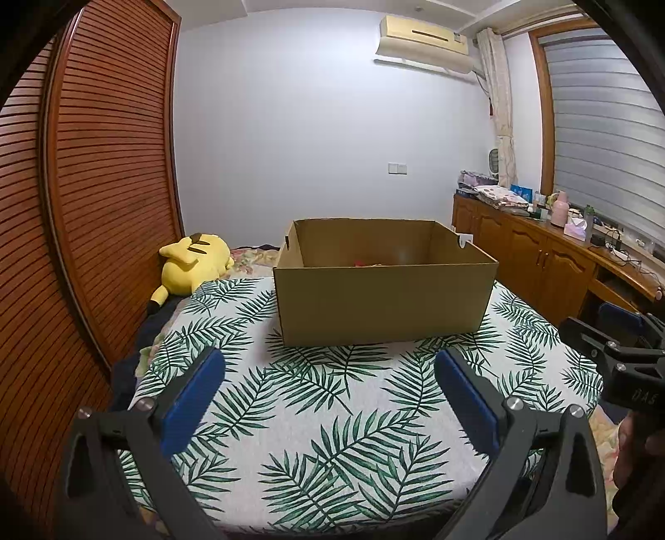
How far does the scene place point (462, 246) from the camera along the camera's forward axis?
406mm

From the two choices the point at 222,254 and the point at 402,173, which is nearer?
the point at 222,254

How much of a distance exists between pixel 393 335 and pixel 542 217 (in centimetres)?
180.9

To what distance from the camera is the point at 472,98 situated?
5.623 ft

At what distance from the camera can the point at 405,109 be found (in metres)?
1.766

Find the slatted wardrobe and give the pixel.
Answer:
(104,187)

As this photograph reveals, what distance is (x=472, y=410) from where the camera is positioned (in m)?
0.072

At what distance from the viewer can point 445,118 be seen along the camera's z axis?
181.0 cm

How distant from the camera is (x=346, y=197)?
2082mm

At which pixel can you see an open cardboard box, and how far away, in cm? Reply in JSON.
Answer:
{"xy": [382, 303], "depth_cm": 31.7}

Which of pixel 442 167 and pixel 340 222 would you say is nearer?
pixel 340 222

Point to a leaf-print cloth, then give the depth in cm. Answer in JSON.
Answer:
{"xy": [316, 416], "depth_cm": 24.6}

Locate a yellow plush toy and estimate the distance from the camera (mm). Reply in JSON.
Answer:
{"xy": [193, 266], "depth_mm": 902}

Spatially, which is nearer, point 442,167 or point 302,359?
point 302,359

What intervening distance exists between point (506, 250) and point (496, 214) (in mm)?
287

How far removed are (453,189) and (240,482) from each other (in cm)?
252.8

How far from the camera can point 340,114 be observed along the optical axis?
5.777 feet

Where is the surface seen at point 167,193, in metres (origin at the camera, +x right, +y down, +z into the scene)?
(-0.743, -0.378, 0.954)

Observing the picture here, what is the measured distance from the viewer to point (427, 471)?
17.3 centimetres

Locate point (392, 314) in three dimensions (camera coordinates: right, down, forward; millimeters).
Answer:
(82, 50, 327)

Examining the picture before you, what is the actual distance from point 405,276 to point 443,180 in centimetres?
220.2
